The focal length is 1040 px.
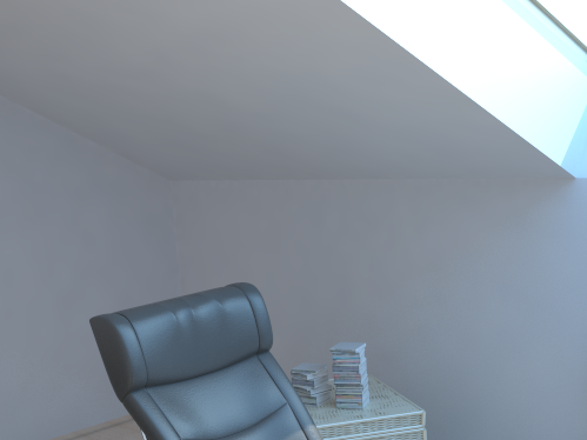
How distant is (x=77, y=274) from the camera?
6.33 meters

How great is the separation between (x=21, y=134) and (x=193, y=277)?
1493 mm

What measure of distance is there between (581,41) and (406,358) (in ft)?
6.09

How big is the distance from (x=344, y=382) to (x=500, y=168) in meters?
1.22

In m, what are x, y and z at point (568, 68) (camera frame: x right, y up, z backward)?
(1.18, 0.65, -4.72)

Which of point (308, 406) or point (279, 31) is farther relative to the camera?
point (308, 406)

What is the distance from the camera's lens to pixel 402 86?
14.1ft

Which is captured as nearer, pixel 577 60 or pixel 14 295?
pixel 577 60

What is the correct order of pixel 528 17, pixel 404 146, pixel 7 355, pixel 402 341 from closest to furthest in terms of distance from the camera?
pixel 528 17
pixel 404 146
pixel 402 341
pixel 7 355

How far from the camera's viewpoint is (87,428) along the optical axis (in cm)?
641

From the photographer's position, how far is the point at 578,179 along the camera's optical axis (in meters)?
4.80

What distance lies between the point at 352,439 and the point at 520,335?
1003mm

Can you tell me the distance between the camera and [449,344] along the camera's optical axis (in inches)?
213

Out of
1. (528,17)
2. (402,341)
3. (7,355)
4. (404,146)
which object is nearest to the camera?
(528,17)

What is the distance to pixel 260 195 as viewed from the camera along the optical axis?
20.5 ft

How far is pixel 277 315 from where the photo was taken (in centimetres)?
629

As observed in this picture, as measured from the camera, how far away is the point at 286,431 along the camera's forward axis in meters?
3.93

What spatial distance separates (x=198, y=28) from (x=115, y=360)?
1410 millimetres

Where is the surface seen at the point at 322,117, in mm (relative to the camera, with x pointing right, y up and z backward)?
(130, 470, -4882)

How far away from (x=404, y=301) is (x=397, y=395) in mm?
663

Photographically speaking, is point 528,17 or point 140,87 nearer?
point 528,17

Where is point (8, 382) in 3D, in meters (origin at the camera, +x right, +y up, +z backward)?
(-1.68, -0.96, -6.00)

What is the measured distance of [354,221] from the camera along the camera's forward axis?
5.75 metres
